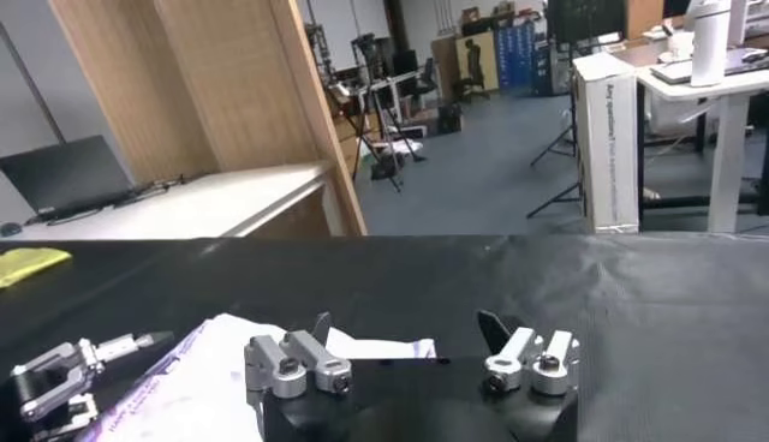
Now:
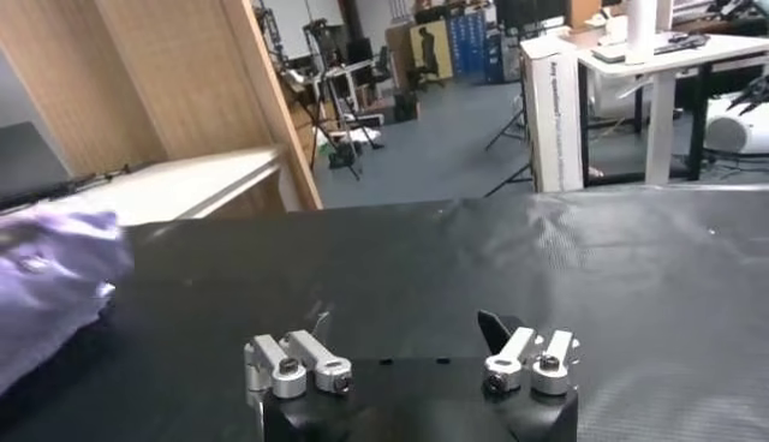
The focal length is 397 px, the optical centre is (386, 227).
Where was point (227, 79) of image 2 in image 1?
[278, 96]
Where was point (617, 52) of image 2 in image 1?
[680, 72]
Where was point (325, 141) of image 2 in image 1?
[367, 152]
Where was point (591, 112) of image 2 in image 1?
[647, 129]
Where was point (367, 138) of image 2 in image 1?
[409, 150]
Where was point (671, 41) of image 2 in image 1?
[745, 61]
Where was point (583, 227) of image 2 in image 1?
[643, 278]
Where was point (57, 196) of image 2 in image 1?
[119, 204]
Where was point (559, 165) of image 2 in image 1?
[612, 191]
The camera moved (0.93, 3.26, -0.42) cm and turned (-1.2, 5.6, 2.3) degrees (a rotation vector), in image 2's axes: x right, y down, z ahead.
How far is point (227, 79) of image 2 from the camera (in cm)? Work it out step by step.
In image 1: (278, 96)
Lens distortion: small
With the camera's turn undone = (278, 96) rotated by (1.2, -5.6, -2.3) degrees = (228, 88)
Disparity in y = 88 - 79 = 9 px, too small to triangulate
Depth ≈ 151.6 cm
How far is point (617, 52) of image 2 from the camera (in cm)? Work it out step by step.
In image 1: (680, 72)
Lens distortion: small
With the camera's turn undone = (680, 72) rotated by (1.2, -5.6, -2.3) degrees = (620, 62)
Disparity in y = 62 - 52 = 10 px
Pixels from centre = 62 - 227 = -165 px
Depth = (focal length · move down - pixels from centre · move ahead) / disparity = (397 · 3.26 - (-165) · (-0.42)) / 10 = (1294.22 - 69.3) / 10 = 1224.92 / 10 = 122.5 cm
